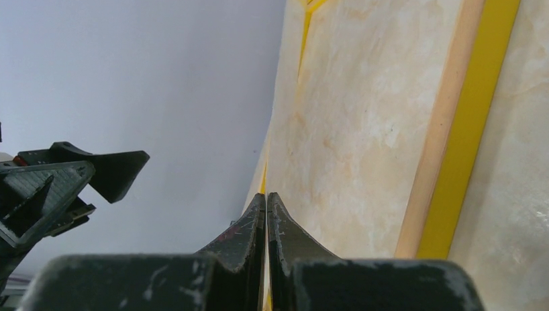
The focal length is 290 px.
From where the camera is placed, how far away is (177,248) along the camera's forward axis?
0.75m

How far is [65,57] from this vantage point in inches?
19.35

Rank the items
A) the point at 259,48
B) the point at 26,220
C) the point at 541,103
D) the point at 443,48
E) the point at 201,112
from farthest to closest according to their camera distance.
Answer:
1. the point at 201,112
2. the point at 259,48
3. the point at 26,220
4. the point at 443,48
5. the point at 541,103

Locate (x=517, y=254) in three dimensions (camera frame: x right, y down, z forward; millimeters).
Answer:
(99, 40, 116)

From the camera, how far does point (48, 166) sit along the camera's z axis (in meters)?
0.24

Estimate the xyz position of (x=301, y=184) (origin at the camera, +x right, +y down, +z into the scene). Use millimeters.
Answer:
(32, 35, 351)

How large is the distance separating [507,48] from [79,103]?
0.62 meters

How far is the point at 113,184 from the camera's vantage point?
0.34 metres

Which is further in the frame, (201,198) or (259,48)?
(201,198)

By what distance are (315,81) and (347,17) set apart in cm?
8.4

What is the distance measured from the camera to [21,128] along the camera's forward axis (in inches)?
21.18

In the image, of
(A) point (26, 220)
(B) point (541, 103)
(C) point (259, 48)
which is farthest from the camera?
(C) point (259, 48)

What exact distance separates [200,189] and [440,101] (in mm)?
591

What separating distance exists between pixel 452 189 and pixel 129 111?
1.837 ft

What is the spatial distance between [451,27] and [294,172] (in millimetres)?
243

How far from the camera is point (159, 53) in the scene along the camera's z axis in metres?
0.51

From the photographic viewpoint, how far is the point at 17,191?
242 mm

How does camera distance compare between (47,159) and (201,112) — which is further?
(201,112)

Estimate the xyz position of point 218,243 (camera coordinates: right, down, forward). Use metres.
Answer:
(-0.016, 0.026, 0.084)

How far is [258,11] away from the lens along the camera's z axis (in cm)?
50.0

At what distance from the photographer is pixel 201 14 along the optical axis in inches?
19.32

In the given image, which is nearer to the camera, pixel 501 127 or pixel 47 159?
pixel 501 127

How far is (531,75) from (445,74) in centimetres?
3.3
